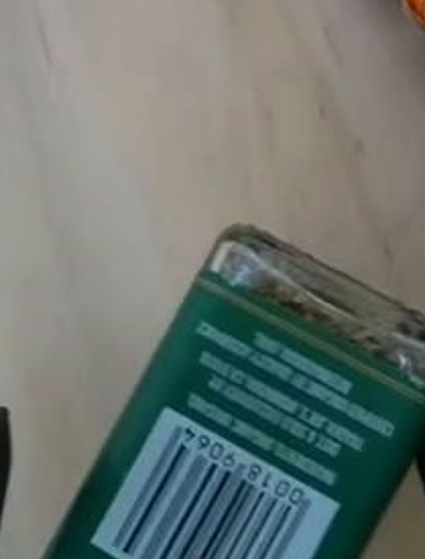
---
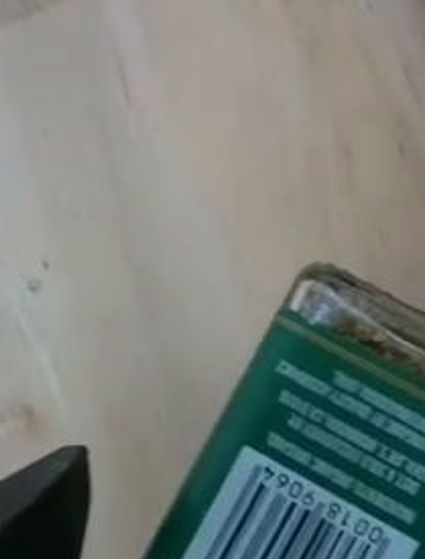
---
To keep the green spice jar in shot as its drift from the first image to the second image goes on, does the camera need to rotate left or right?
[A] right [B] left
[A] right
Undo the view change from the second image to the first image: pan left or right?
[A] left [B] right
[A] left
